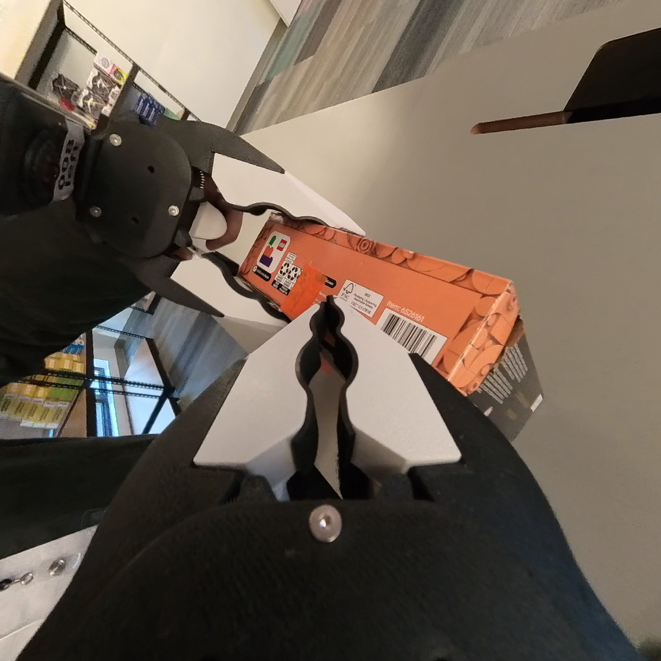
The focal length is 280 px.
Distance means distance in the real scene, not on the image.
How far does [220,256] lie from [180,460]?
168mm

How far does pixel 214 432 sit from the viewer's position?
7.1cm

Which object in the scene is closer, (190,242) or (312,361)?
(312,361)

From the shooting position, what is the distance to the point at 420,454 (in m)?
0.07

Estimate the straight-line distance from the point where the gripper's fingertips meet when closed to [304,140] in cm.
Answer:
95.0

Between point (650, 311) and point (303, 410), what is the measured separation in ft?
1.16

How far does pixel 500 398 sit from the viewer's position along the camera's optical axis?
0.16 meters

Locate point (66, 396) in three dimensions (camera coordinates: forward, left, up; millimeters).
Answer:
(2150, 2049, -514)

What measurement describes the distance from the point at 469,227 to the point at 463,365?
36.7 cm

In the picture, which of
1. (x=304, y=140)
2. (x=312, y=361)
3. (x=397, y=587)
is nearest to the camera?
(x=397, y=587)

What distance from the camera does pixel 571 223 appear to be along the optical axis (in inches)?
12.51

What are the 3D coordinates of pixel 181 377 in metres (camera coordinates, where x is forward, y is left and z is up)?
(2.584, 1.387, -0.435)

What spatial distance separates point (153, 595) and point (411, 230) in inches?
19.41

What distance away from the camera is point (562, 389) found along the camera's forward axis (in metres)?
0.28

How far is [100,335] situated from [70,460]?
4716 millimetres

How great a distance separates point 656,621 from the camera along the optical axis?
0.669ft

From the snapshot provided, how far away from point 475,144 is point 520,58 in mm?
147

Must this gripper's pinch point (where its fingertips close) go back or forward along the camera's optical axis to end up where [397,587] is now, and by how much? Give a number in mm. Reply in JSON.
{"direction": "back", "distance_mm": 110}

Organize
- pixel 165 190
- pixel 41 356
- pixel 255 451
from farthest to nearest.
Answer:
pixel 41 356 → pixel 165 190 → pixel 255 451

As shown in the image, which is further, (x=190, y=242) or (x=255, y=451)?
(x=190, y=242)

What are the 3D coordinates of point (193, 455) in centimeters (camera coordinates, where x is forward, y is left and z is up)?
(6.6, 3.2, -3.0)

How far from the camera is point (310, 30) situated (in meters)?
3.28

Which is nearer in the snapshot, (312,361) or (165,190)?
(312,361)

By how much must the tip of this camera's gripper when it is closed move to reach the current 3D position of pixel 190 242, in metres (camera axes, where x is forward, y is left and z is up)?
(0.026, 0.089, 0.044)

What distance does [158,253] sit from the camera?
17.0 centimetres

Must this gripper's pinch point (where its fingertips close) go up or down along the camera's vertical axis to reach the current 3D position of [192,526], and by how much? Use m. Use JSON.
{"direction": "down", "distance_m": 0.049}

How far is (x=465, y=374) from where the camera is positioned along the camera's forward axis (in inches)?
4.16
